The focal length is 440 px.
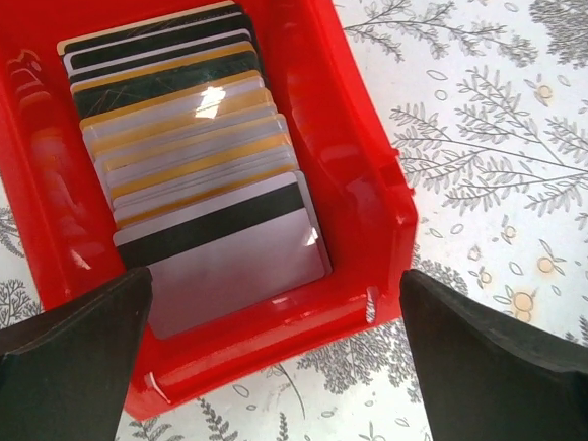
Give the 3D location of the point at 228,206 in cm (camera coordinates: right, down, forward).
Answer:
(-2.9, -0.6, 19.5)

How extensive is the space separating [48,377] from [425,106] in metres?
0.21

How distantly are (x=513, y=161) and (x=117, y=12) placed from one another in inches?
8.42

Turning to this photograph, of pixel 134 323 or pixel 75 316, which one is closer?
pixel 75 316

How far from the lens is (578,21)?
0.25m

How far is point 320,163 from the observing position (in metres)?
0.19

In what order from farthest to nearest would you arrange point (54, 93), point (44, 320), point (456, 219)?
point (456, 219), point (54, 93), point (44, 320)

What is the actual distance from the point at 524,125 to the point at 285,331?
0.18m

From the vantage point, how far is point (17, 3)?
0.17 m

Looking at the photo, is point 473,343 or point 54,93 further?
point 54,93

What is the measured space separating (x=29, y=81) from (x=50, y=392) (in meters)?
0.13

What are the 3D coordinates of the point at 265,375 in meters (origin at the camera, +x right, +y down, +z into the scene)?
(-0.014, 0.075, 0.209)

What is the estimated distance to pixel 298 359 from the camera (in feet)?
0.69

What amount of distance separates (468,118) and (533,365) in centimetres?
19.1

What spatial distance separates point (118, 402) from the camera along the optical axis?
0.12 meters

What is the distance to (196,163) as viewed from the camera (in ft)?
0.64

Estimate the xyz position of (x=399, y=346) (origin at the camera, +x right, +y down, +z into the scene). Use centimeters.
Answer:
(5.3, 6.3, 21.9)

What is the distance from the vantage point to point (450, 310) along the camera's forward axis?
108mm

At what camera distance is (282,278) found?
0.651 feet

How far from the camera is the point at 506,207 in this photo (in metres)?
0.24

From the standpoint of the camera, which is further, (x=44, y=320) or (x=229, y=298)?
(x=229, y=298)

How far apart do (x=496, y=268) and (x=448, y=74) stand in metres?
0.11

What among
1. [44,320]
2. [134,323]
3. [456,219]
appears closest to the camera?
[44,320]
